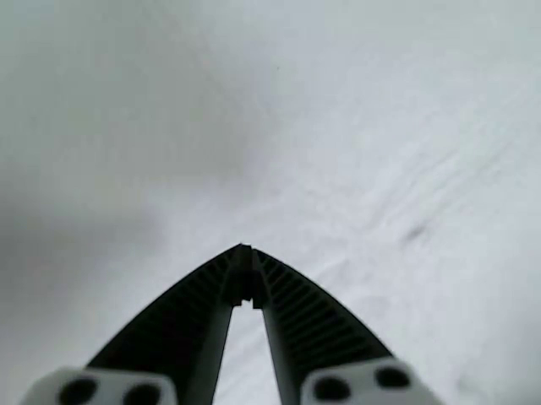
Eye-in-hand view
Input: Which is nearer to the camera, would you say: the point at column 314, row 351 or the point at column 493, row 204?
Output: the point at column 314, row 351
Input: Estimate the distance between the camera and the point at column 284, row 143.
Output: 16.8 centimetres
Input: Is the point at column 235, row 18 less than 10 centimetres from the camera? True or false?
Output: false
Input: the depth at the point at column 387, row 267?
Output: 17.1 centimetres
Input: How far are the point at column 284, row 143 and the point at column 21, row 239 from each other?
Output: 11.3 centimetres
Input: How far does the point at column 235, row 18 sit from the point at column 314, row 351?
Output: 14.4 centimetres
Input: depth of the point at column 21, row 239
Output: 15.0 centimetres
